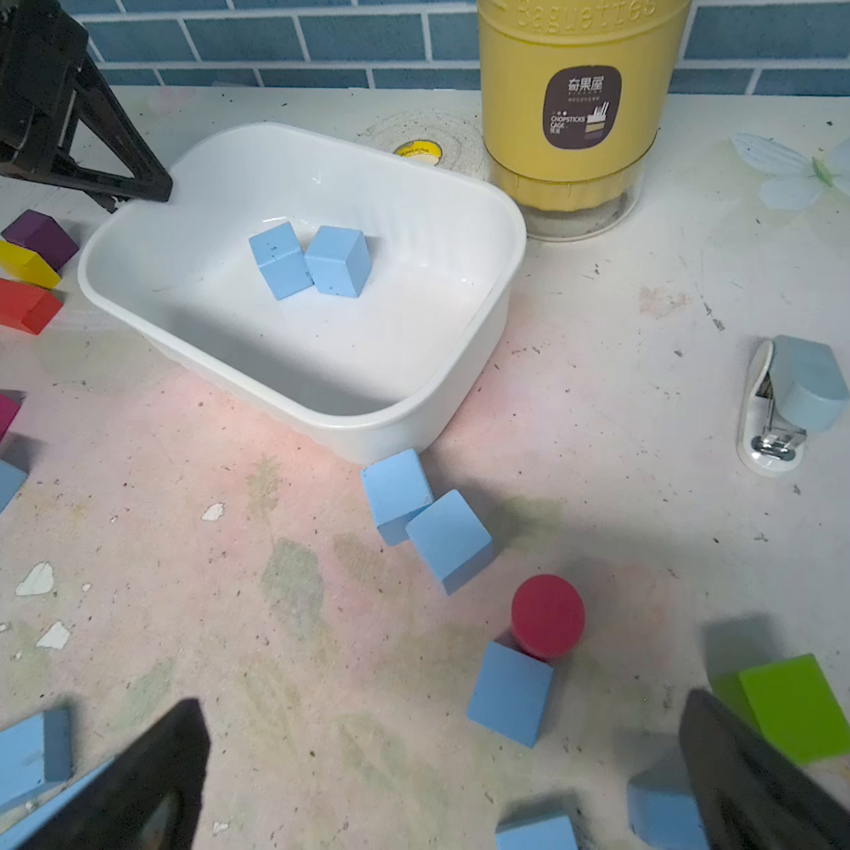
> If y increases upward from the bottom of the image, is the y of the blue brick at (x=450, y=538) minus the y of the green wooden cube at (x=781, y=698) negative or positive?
Positive
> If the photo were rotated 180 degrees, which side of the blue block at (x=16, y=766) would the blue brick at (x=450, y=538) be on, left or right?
Left
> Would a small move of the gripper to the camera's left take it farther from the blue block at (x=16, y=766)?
No
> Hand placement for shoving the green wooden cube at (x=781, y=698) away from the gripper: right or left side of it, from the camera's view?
Left
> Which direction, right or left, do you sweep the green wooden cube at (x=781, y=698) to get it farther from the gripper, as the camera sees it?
Right
